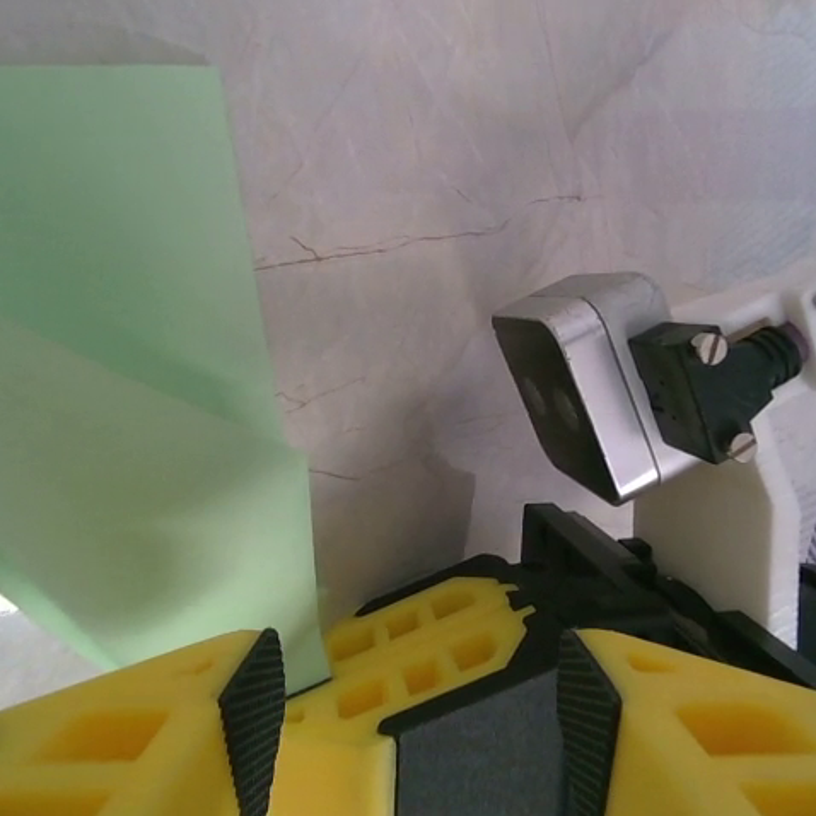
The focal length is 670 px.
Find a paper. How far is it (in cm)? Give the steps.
Location: (79, 436)
Opposite edges: (97, 69), (102, 661)
Span in pixels = √((102 - 97)² + (661 - 69)²) = 592 px
True span ≈ 9.6 cm
Depth = focal length · true span / span in pixels = 670 · 9.6 / 592 = 10.9 cm
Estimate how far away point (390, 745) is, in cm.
11.4
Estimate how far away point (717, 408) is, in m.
0.112
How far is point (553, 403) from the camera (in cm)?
13.7
